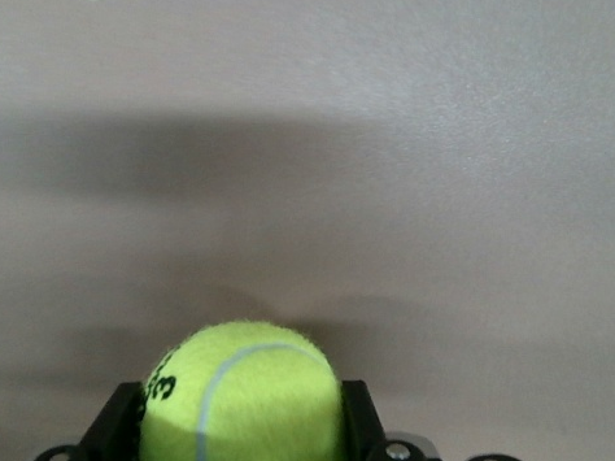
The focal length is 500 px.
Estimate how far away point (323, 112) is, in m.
0.181
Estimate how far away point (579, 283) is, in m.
0.186
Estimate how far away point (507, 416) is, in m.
0.197
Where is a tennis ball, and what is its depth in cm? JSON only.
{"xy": [241, 430], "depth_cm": 11.7}
